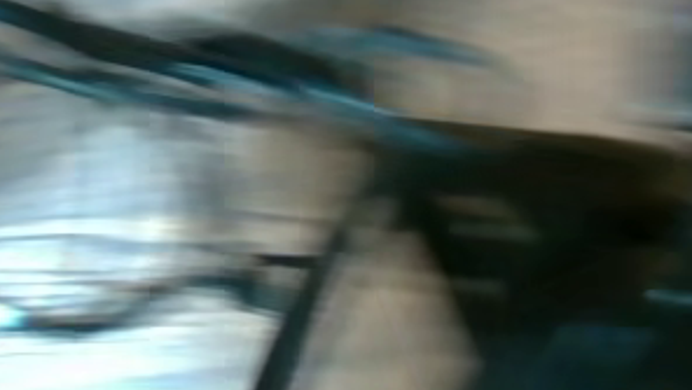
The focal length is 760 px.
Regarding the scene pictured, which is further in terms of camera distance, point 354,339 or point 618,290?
point 354,339

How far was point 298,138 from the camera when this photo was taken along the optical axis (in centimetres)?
31.1

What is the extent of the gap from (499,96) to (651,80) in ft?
0.274

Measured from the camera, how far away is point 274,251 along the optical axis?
0.321 meters

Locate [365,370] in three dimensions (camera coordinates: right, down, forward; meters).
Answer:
(0.008, 0.083, 0.362)

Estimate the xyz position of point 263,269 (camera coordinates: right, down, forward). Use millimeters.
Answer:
(-36, 32, 322)

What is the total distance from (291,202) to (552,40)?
136mm

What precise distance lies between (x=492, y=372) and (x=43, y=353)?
18.0cm

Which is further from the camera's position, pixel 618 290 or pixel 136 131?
pixel 136 131

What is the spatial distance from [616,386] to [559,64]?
0.195m

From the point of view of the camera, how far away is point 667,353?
19.1 centimetres

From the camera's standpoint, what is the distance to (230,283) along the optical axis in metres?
0.317

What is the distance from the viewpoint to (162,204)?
11.54 inches

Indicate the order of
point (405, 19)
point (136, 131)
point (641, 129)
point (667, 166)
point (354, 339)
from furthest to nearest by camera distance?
point (641, 129), point (354, 339), point (405, 19), point (136, 131), point (667, 166)

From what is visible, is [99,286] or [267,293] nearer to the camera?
[99,286]

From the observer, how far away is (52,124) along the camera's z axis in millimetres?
265

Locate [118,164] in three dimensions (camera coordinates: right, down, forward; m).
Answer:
(-0.087, -0.012, 0.280)

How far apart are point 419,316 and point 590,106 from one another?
124 millimetres

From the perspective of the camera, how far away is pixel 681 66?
0.388 m

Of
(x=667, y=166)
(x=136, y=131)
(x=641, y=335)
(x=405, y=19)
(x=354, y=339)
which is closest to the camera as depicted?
(x=641, y=335)

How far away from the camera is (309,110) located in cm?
30.9

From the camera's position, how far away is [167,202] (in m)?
0.294

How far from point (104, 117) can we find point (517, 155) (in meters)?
0.146
